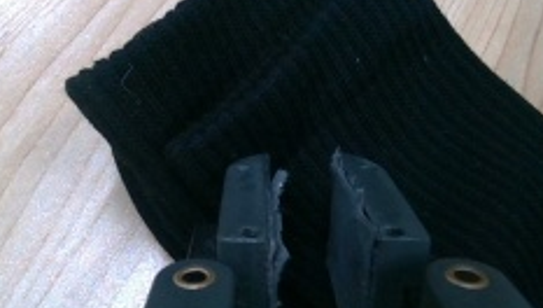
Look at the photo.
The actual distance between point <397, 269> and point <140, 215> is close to 0.061 meters.
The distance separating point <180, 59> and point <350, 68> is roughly 0.036 meters.
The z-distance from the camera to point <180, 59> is 0.096 meters.
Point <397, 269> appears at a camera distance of 0.073 meters.
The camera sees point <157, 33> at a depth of 0.095 meters.
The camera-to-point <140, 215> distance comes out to 0.112 meters.
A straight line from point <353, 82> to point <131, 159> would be 0.049 meters long.
